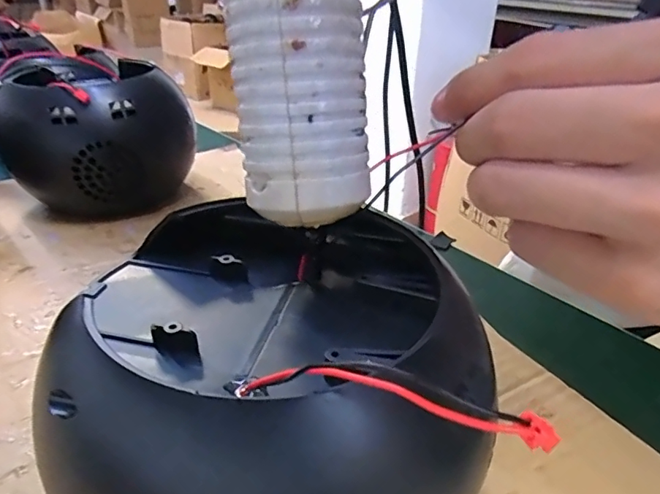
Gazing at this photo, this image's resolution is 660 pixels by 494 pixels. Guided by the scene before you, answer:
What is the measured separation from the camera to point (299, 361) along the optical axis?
0.14m

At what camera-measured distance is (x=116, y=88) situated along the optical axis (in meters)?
0.34

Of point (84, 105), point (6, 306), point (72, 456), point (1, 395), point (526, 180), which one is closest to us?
point (72, 456)

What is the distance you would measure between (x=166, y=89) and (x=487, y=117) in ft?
0.93

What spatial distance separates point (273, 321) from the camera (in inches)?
5.93

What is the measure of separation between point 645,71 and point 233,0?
106 millimetres

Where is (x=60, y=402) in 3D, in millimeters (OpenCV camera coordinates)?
(-61, 35, 112)

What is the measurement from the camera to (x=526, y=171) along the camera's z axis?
0.14m

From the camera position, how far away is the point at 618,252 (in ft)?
0.44

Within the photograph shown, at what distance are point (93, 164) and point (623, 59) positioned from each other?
0.30m

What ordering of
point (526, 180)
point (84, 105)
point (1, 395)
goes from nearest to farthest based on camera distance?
1. point (526, 180)
2. point (1, 395)
3. point (84, 105)

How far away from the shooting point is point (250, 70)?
0.14 m

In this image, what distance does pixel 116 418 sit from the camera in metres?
0.12

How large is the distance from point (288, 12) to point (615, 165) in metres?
0.09

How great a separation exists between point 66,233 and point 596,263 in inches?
13.16

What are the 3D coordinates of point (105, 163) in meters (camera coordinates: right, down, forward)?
(-0.145, -0.053, 0.335)

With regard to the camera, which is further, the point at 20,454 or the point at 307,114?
the point at 20,454

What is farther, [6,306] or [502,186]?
[6,306]

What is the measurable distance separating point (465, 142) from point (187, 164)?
0.28m

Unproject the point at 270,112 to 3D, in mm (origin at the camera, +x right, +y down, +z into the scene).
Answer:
(-16, -35, 138)

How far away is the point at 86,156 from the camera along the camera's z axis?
32.9 centimetres

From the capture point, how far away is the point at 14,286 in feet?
0.94
